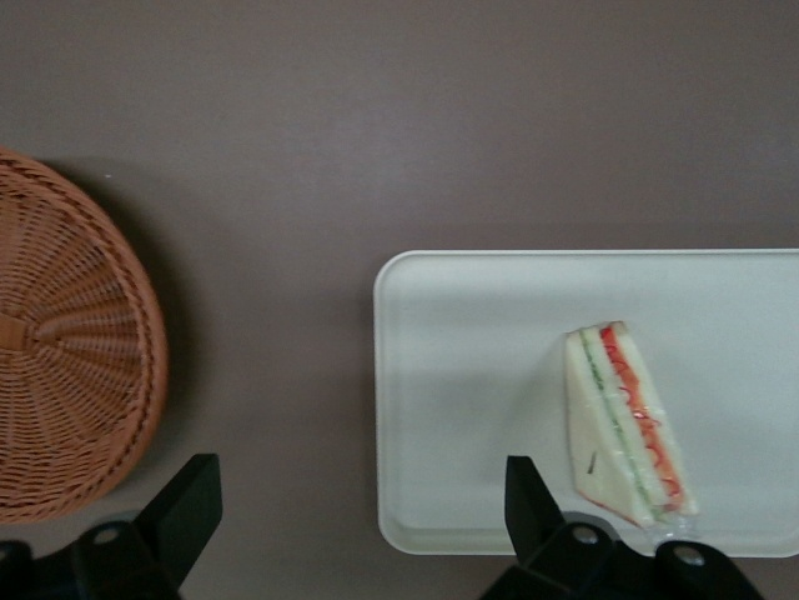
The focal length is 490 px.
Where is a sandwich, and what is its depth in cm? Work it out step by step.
Pixel: (624, 419)
Edge pixels: (584, 329), (645, 527)
Size in pixels = sqrt((645 - 584)**2 + (527 - 329)**2) = 207 px
Actual size ~ 14.5 cm
Depth = focal length * actual size / size in pixels = 490 * 14.5 / 207 = 34.3 cm
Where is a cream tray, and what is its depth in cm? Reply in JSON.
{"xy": [475, 375], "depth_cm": 40.2}
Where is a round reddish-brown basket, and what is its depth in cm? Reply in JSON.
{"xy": [63, 375], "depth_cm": 39.7}
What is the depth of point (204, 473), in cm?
13.5
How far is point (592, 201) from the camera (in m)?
0.374
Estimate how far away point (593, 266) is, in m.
0.382
